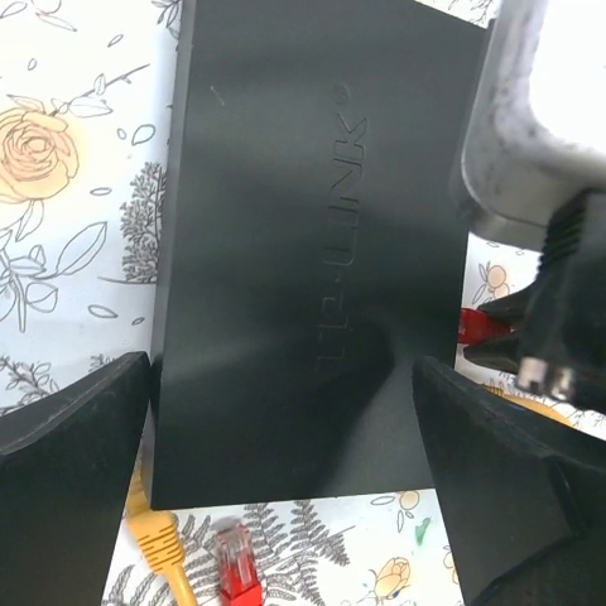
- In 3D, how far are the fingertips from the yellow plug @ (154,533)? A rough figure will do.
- 7 cm.
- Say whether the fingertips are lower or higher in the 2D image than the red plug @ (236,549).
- Higher.
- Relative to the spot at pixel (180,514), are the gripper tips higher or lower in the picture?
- Higher.
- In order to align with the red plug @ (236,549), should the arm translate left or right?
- Left.
